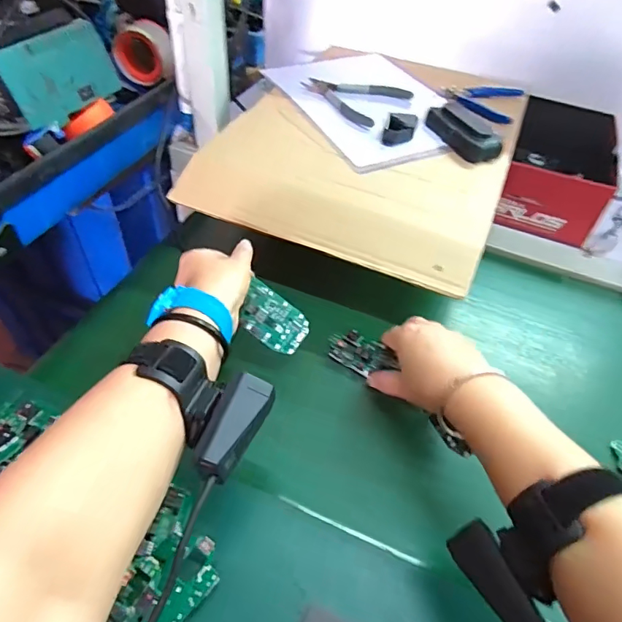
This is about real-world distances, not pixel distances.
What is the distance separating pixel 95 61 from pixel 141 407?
0.517 meters

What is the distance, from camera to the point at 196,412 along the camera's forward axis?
30.1 centimetres

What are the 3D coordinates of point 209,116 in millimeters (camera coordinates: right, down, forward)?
(-141, -271, 645)

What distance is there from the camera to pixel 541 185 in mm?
601

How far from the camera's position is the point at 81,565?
20.4 centimetres

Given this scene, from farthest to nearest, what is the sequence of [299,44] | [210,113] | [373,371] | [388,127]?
[299,44] → [210,113] → [388,127] → [373,371]

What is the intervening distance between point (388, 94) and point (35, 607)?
2.125 feet

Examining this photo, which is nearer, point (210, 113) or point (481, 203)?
point (481, 203)

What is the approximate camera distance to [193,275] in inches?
15.48

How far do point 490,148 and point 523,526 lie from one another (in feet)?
1.379

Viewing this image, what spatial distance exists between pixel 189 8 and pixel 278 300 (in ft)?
1.235

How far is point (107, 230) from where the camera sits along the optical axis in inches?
31.88

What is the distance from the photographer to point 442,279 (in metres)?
0.454

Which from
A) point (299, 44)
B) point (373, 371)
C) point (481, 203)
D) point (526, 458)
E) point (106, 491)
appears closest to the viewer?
point (106, 491)

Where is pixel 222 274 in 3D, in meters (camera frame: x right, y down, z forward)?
(-0.076, -0.031, 0.396)

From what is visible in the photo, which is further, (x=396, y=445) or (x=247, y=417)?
(x=396, y=445)

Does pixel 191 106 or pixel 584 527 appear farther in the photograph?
pixel 191 106

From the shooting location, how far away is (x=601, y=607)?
0.218 metres

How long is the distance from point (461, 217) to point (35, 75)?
1.636 ft

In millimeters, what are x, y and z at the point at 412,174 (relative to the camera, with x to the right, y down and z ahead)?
(117, -158, 535)

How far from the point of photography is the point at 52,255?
101.8 cm

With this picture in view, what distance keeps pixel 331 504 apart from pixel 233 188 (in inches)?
13.12

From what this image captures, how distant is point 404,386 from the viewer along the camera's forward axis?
1.282ft
